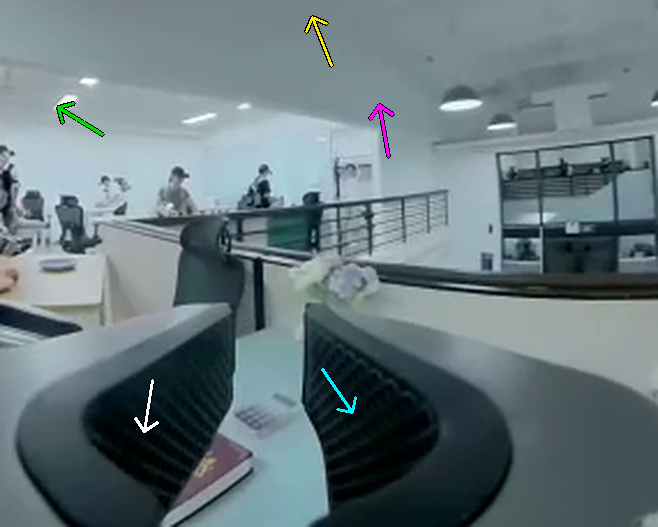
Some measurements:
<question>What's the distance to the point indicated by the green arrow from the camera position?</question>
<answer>The distance from the camera to the point indicated by the green arrow is 404 centimetres.</answer>
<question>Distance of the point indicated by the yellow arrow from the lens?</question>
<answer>The point indicated by the yellow arrow lies at roughly 338 centimetres from the camera.</answer>
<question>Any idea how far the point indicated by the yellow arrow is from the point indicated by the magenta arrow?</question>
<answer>The actual distance between the point indicated by the yellow arrow and the point indicated by the magenta arrow is close to 177 centimetres.</answer>
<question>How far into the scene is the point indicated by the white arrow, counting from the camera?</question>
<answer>The image puts the point indicated by the white arrow at a depth of 6 centimetres.</answer>
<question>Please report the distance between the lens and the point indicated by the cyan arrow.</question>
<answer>The point indicated by the cyan arrow has a depth from the camera of 8 centimetres.</answer>
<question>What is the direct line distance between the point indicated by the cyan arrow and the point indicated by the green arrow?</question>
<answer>Measured in 3D, the distance from the point indicated by the cyan arrow to the point indicated by the green arrow is 622 centimetres.</answer>
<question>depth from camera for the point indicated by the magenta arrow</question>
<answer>In camera coordinates, the point indicated by the magenta arrow has a depth of 479 centimetres.</answer>
